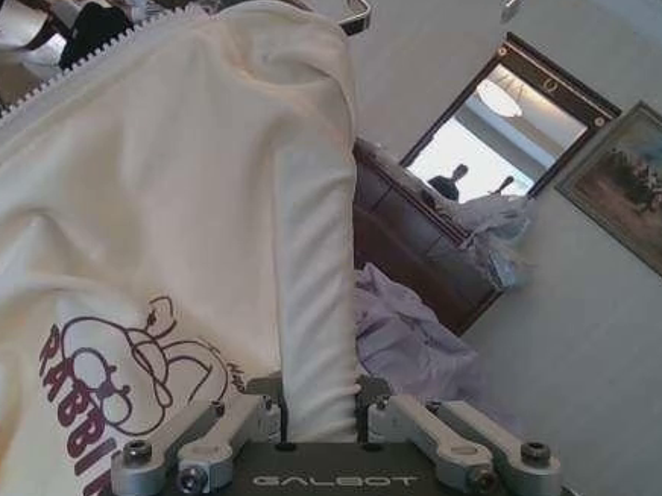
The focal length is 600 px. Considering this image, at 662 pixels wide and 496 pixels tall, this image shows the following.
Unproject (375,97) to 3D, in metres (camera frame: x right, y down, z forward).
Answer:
(0.268, -0.916, 3.669)

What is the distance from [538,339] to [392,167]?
4.052 feet

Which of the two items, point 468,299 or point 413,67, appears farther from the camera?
point 413,67

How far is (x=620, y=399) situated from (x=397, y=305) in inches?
99.99

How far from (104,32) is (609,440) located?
137.91 inches

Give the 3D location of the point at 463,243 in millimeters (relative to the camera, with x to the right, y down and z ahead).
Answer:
(645, -21, 2970)

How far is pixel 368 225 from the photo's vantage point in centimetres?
314.0

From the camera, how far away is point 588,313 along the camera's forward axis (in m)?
3.26

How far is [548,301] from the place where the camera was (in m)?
3.32

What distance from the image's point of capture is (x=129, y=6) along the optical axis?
3.28m

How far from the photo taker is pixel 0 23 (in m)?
3.57

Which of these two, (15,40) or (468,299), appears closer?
(468,299)

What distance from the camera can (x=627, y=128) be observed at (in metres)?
3.25

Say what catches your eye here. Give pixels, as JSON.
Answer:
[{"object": "fabric", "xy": [111, 220]}]

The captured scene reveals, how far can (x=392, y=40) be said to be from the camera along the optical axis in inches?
144.06

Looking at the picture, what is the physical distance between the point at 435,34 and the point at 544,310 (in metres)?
1.72

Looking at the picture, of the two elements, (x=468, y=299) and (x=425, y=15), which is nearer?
(x=468, y=299)

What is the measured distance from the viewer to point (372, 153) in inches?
124.96
